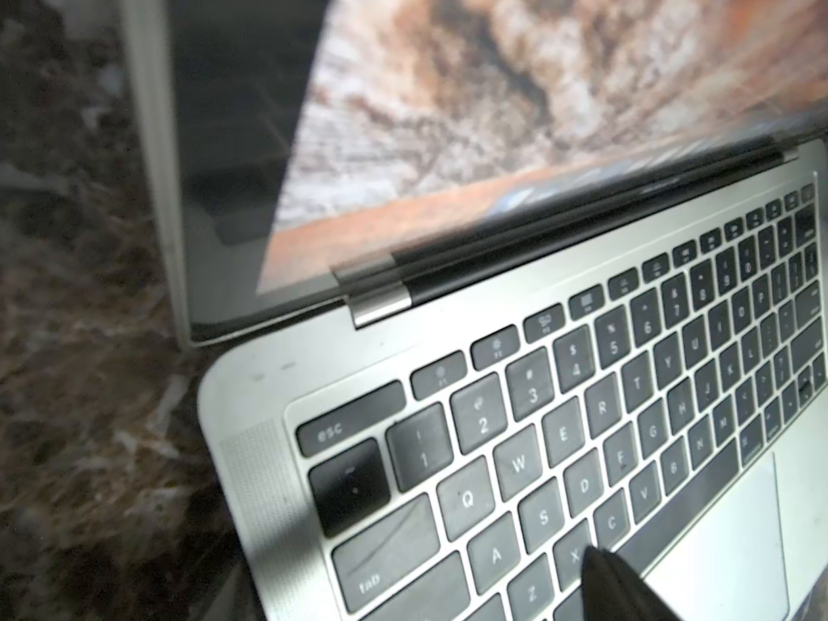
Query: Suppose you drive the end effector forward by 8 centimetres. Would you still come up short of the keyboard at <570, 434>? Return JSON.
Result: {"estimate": false}
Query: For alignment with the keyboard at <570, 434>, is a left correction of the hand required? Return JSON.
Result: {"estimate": false}
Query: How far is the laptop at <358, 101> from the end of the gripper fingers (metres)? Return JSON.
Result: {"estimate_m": 0.085}
